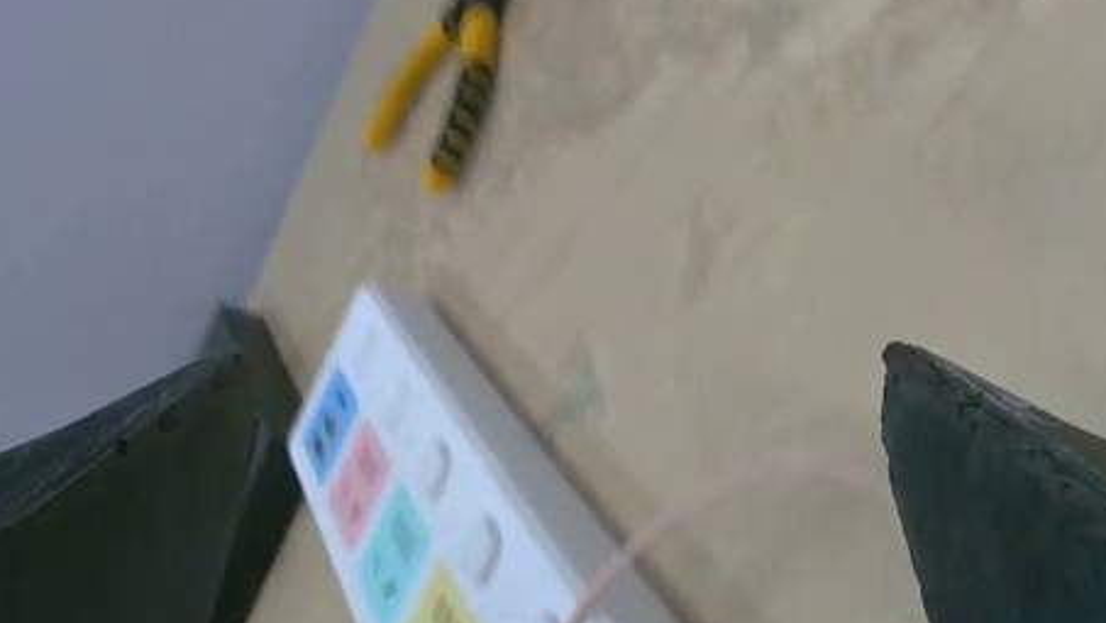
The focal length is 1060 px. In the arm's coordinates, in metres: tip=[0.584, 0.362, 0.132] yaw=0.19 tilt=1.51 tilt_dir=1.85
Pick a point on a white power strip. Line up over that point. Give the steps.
White power strip: at (467, 538)
Where the gripper would land: (1012, 539)
Gap right in the picture ≈ -0.140 m
Gap up in the picture ≈ 0.032 m
Picture right, in the arm's axes = (cos(yaw), sin(yaw)) = (cos(0.19), sin(0.19)) = (0.982, 0.189)
Picture up, in the arm's axes = (-sin(yaw), cos(yaw)) = (-0.189, 0.982)
Move = gap right · picture right + gap up · picture up = -0.140 · (0.982, 0.189) + 0.032 · (-0.189, 0.982) = (-0.144, 0.005) m
New position = tip + move = (0.584, 0.362) + (-0.144, 0.005) = (0.440, 0.367) m
Distance to move = √((-0.144)² + 0.005²) = 0.144 m
Already lined up (within 0.02 m)? 0.144 ≥ 0.02, so no
